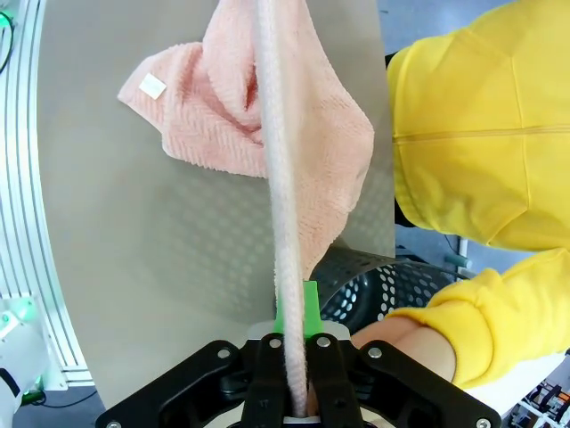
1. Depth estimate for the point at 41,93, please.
368 millimetres
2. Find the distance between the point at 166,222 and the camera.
462 millimetres
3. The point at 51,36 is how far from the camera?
353 millimetres
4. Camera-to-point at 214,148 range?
436 millimetres
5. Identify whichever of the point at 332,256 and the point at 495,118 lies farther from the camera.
the point at 332,256
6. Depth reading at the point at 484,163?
391 millimetres
